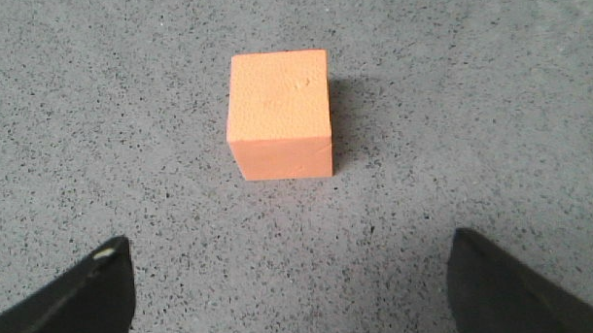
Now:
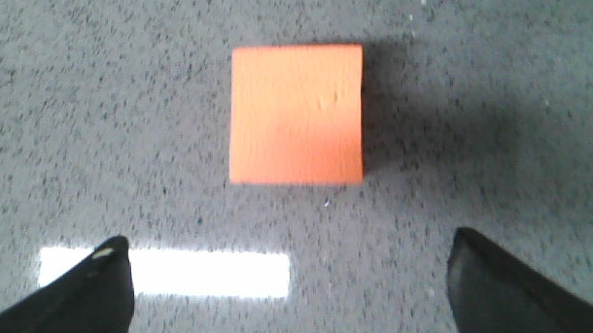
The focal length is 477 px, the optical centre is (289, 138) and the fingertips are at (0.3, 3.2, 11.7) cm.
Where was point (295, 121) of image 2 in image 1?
[278, 98]
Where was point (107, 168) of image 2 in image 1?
[120, 178]
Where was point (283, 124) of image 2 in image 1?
[269, 100]
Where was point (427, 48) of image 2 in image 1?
[379, 81]
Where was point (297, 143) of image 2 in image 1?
[280, 112]
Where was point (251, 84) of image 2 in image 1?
[245, 76]
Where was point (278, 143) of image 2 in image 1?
[265, 113]
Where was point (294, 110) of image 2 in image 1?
[277, 91]
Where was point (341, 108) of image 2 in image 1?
[312, 88]
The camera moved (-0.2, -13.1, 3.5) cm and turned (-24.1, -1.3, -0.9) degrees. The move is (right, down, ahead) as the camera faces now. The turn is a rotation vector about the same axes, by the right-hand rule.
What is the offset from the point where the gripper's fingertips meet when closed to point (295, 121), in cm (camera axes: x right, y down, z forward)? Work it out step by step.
Match in image 1: (278, 98)
Lens distortion: small
Without the rotation = (278, 98) rotated by (24.1, 1.3, 0.9) degrees = (291, -125)
Disparity in y = -125 - 121 = -246 px
Pixels from centre = -125 - 138 = -263 px
Depth = (focal length × move down - pixels from centre × move ahead) / disparity = (477 × (-13.1) - (-263) × 3.5) / (-246) = (-6248.7 - (-920.5)) / (-246) = -5328.2 / (-246) = 21.7 cm
Right of the camera = (x - centre x) × depth / focal length = (295 - 289) × 21.7 / 477 = 0.3 cm
Down from the camera = (y - centre y) × depth / focal length = (121 - 138) × 21.7 / 477 = -0.8 cm
Offset = (right, down, depth) - fingertips = (0.3, -0.8, 21.7) - (0.3, 3.2, 11.7) = (0.0, -4.0, 10.0) cm
Would the fingertips close on that exact spot? no
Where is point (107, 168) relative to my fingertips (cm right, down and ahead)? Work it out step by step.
Match in image 1: (120, 178)
Lens distortion: small
Without the rotation = (120, 178) rotated by (24.1, 1.3, 0.9) degrees = (124, -31)
Disparity in y = -31 - 168 = -199 px
Pixels from centre = -31 - 138 = -169 px
Depth = (focal length × move down - pixels from centre × move ahead) / disparity = (477 × (-13.1) - (-169) × 3.5) / (-199) = (-6248.7 - (-591.5)) / (-199) = -5657.2 / (-199) = 28.4 cm
Right of the camera = (x - centre x) × depth / focal length = (107 - 289) × 28.4 / 477 = -10.8 cm
Down from the camera = (y - centre y) × depth / focal length = (168 - 138) × 28.4 / 477 = 1.8 cm
Offset = (right, down, depth) - fingertips = (-10.8, 1.8, 28.4) - (0.3, 3.2, 11.7) = (-11.1, -1.4, 16.7) cm
Would the fingertips close on that exact spot? no
